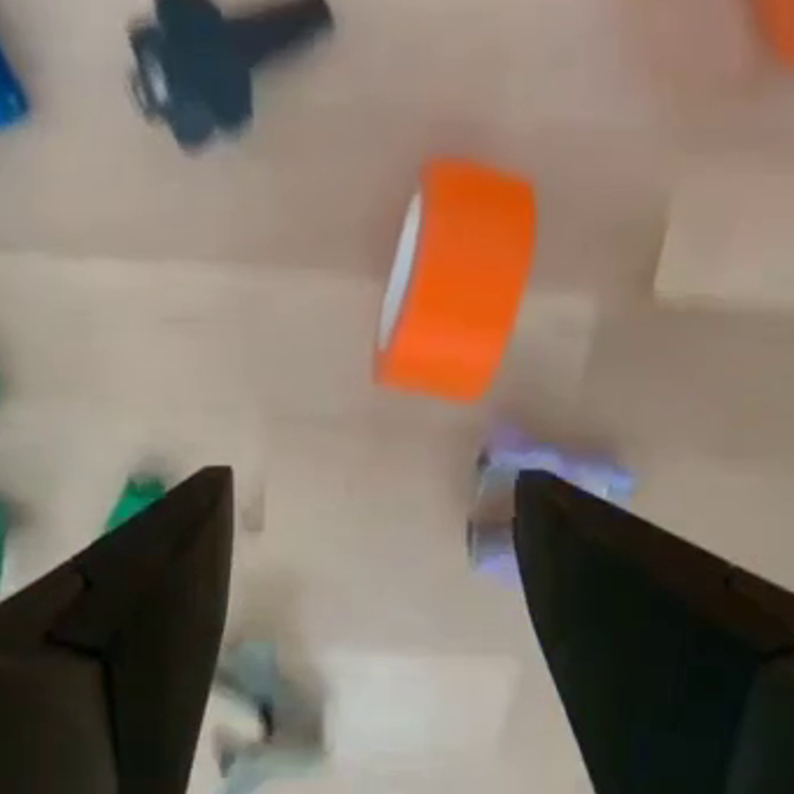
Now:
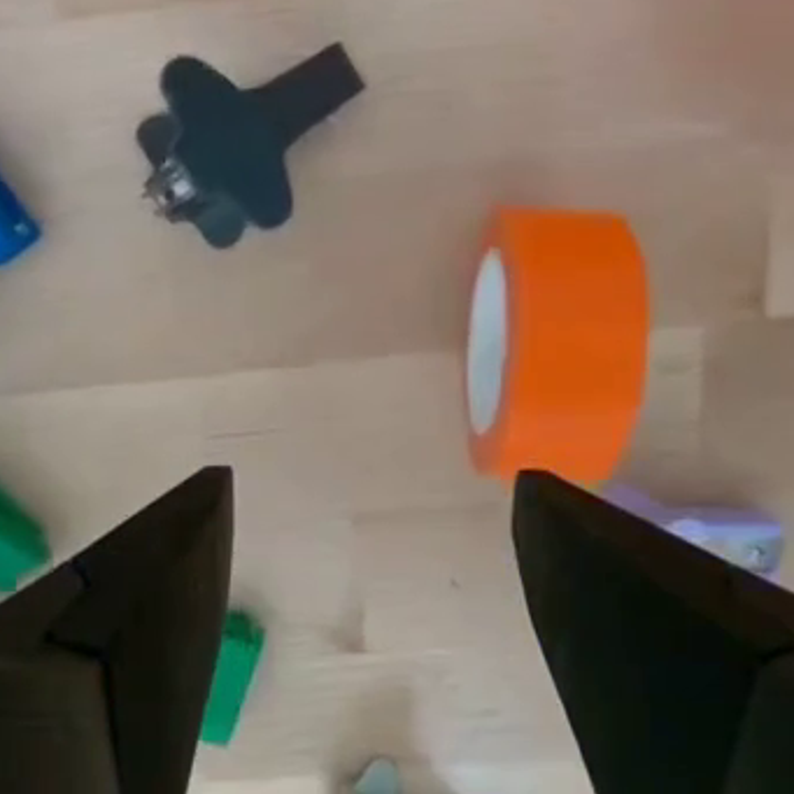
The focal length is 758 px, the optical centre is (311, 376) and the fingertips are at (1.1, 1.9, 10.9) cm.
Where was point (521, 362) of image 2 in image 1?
[417, 294]
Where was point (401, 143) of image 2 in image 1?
[360, 83]
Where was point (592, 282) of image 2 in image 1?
[485, 231]
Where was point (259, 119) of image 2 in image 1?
[234, 41]
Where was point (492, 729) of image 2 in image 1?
[363, 621]
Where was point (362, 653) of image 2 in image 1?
[257, 533]
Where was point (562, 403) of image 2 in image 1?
[443, 328]
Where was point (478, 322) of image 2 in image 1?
[400, 257]
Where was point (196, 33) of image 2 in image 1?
out of view
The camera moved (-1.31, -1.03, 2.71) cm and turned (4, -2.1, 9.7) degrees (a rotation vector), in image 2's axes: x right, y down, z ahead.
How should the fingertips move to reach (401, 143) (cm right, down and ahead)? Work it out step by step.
Same point in image 1: (360, 83)
Lens distortion: small
Without the rotation = (360, 83) rotated by (-4, 2.1, -9.7) degrees = (342, 135)
Parallax in x = 342 - 401 = -59 px
Pixels from centre = 342 - 311 = 31 px
Depth = (focal length · move right - pixels from centre · move ahead) / parallax = (758 · (-1.31) - 31 · 2.71) / (-59) = (-992.98 - 84.01) / (-59) = -1076.99 / (-59) = 18.3 cm
Right of the camera = (x - centre x) · depth / focal length = (401 - 311) · 18.3 / 758 = 2.2 cm
Down from the camera = (y - centre y) · depth / focal length = (143 - 376) · 18.3 / 758 = -5.6 cm
From the fingertips = (right, down, depth) - fingertips = (2.2, -5.6, 18.3) - (1.1, 1.9, 10.9) = (1.1, -7.5, 7.4) cm
If I closed now, would that point be between the fingertips? no
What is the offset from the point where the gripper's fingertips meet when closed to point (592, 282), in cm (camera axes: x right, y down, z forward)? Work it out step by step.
Same point in image 1: (485, 231)
Lens distortion: small
Without the rotation = (485, 231) rotated by (-4, 2.1, -9.7) degrees = (490, 255)
Parallax in x = 490 - 592 = -102 px
Pixels from centre = 490 - 311 = 179 px
Depth = (focal length · move right - pixels from centre · move ahead) / parallax = (758 · (-1.31) - 179 · 2.71) / (-102) = (-992.98 - 485.09) / (-102) = -1478.07 / (-102) = 14.5 cm
Right of the camera = (x - centre x) · depth / focal length = (592 - 311) · 14.5 / 758 = 5.4 cm
Down from the camera = (y - centre y) · depth / focal length = (282 - 376) · 14.5 / 758 = -1.8 cm
From the fingertips = (right, down, depth) - fingertips = (5.4, -1.8, 14.5) - (1.1, 1.9, 10.9) = (4.3, -3.7, 3.6) cm
If I closed now, would that point be between the fingertips? no
